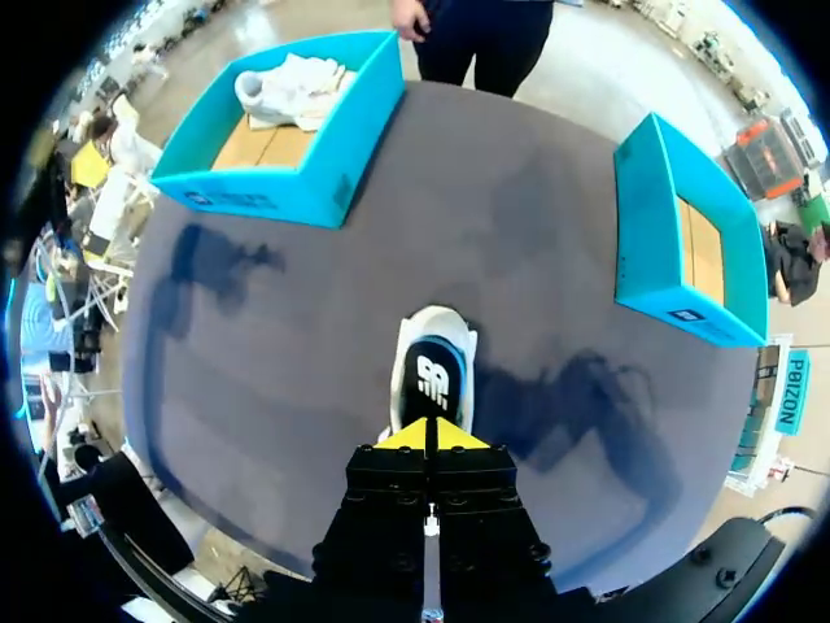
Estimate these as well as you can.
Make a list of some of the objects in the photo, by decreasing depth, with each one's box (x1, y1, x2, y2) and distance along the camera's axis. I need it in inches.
- black and white shoe: [379, 306, 477, 441]; 9.5 in
- white shoe: [390, 305, 477, 434]; 9.0 in

